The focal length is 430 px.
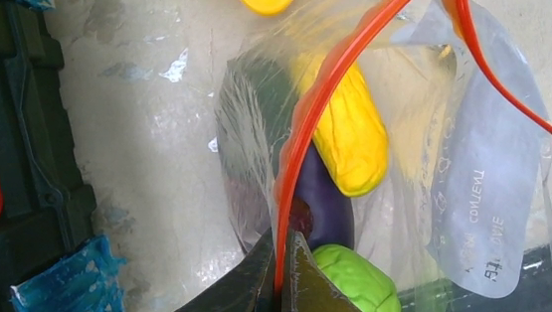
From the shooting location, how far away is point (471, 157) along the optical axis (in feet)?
1.122

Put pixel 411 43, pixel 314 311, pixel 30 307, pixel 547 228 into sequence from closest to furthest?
pixel 314 311
pixel 30 307
pixel 411 43
pixel 547 228

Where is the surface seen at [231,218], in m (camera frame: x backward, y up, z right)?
(-0.376, -0.054, -0.038)

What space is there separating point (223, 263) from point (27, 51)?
0.223 metres

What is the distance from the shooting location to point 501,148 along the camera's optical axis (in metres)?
0.338

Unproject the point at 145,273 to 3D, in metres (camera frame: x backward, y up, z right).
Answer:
(-0.386, -0.105, -0.115)

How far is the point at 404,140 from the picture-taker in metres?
0.357

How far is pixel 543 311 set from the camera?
36.8 centimetres

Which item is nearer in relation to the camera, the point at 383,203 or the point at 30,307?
the point at 30,307

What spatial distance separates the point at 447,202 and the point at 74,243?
0.284 m

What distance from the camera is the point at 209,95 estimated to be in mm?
363

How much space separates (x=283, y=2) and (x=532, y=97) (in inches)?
8.92

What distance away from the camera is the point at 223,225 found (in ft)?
1.242

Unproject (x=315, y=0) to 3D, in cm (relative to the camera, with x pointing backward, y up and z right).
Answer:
(-34.6, 12.5, 3.2)

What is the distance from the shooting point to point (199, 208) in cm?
37.7

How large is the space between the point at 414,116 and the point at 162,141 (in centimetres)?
21.2

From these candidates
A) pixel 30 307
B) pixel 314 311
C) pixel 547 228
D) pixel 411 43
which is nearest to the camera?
pixel 314 311

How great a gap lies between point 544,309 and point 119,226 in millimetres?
389

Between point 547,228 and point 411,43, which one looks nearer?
point 411,43

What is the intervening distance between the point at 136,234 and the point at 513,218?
32.5 cm

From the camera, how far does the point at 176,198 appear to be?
0.376 m

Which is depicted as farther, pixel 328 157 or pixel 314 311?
pixel 328 157

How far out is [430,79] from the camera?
34.4 cm
